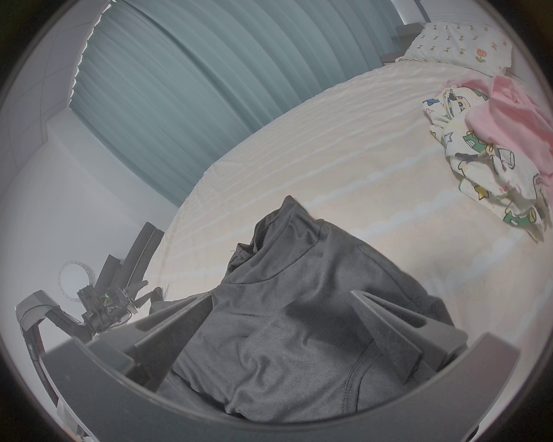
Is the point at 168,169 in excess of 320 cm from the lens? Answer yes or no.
no
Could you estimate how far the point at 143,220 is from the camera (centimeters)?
around 149.6 cm
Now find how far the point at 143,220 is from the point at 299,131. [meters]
around 2.068 m
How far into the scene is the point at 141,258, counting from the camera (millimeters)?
around 1357 mm
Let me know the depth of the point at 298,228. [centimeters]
around 17.9 cm
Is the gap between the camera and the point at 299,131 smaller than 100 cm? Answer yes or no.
yes
